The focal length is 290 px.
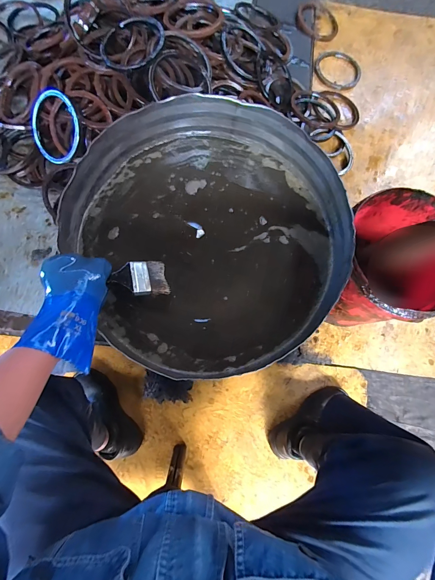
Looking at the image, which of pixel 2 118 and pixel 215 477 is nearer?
pixel 215 477

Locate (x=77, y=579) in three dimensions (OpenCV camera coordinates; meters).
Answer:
(-0.110, 0.227, 0.226)

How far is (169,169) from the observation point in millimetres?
678

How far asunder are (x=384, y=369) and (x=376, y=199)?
51.0cm

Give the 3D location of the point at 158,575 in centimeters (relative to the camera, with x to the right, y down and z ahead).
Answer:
(-4.5, 22.1, 22.3)

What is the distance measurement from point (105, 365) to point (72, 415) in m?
0.380

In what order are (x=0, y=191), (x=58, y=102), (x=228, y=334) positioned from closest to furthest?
(x=228, y=334) → (x=58, y=102) → (x=0, y=191)

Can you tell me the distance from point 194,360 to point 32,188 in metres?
0.828

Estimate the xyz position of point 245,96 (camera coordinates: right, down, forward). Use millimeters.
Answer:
(91, -634, 941)

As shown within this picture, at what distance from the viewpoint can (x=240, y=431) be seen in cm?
83.3

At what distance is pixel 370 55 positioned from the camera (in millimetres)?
1238

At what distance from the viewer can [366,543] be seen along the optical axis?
383mm

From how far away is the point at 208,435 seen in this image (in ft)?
2.716

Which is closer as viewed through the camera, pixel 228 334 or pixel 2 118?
pixel 228 334

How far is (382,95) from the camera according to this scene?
1.174 m

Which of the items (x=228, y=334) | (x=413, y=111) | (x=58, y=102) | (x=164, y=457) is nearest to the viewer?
(x=228, y=334)

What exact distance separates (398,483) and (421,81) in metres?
1.504

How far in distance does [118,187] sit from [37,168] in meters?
0.504

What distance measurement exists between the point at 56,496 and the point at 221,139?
2.538ft

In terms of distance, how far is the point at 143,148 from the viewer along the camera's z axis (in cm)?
68.7

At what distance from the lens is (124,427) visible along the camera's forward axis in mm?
788

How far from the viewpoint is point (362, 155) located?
1.074 m

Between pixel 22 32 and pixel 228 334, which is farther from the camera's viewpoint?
pixel 22 32
